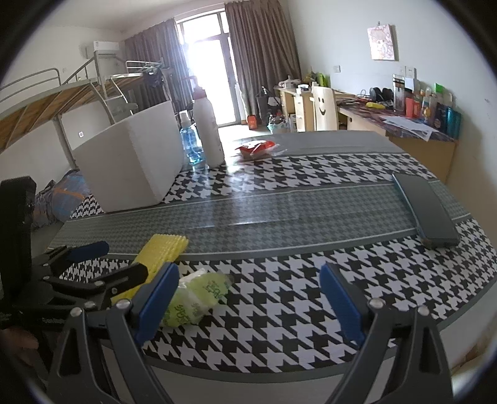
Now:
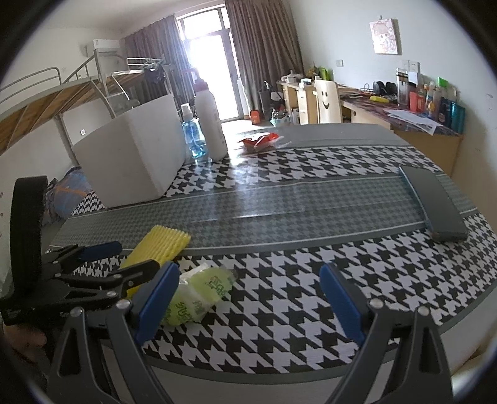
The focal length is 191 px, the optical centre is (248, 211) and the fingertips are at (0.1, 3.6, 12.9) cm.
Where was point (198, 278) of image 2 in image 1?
[196, 282]
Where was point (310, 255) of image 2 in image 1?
[302, 261]
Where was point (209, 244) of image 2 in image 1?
[206, 250]
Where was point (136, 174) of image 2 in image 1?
[135, 180]
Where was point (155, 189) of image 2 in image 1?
[153, 195]
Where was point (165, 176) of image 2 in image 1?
[163, 182]
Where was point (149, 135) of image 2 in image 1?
[149, 141]
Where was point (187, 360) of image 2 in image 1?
[185, 360]
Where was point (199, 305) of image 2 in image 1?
[197, 307]
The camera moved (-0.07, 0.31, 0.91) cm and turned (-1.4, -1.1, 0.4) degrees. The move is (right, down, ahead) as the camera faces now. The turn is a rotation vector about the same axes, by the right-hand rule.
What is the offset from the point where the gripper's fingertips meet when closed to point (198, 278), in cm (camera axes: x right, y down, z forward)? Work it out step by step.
Match in image 1: (196, 282)
Lens distortion: small
Corrected for the turn = (196, 282) rotated by (1.4, 1.1, -0.4) degrees = (201, 277)
Shift in x = 201 - 198 = 3 px, too small to triangulate
Estimated depth ≈ 14.3 cm
Right of the camera ≈ -4.1 cm
Down from the camera ≈ 5.3 cm
Offset = (right, down, depth) - fingertips = (-4.1, 5.3, 14.3) - (0.1, 3.6, 12.9) = (-4.2, 1.7, 1.4) cm
Is that point where the fingertips would close? no
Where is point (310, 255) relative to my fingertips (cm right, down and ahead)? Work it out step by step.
Match in image 1: (302, 261)
Lens distortion: small
Corrected for the turn = (302, 261) rotated by (1.4, 1.1, -0.4) degrees = (306, 256)
Shift in x = 306 - 310 = -4 px, too small to triangulate
Estimated depth ≈ 17.3 cm
Right of the camera ≈ 5.9 cm
Down from the camera ≈ 4.2 cm
Offset = (right, down, depth) - fingertips = (5.9, 4.2, 17.3) - (0.1, 3.6, 12.9) = (5.8, 0.6, 4.4) cm
Is that point where the fingertips would close? no
